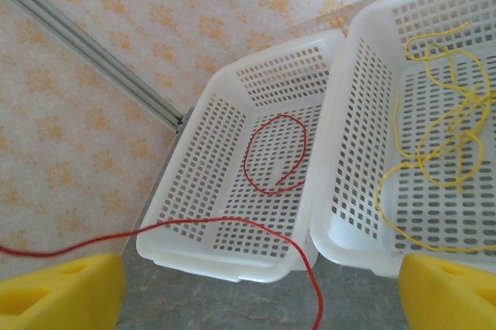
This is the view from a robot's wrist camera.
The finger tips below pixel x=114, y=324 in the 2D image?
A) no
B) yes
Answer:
A
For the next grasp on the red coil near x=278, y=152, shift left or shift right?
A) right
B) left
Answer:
A
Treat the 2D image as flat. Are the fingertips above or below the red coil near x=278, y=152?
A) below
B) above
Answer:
A
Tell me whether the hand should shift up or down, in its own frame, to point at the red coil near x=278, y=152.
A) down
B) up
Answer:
A
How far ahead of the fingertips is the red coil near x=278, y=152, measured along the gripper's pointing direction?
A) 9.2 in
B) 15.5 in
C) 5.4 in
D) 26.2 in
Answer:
B
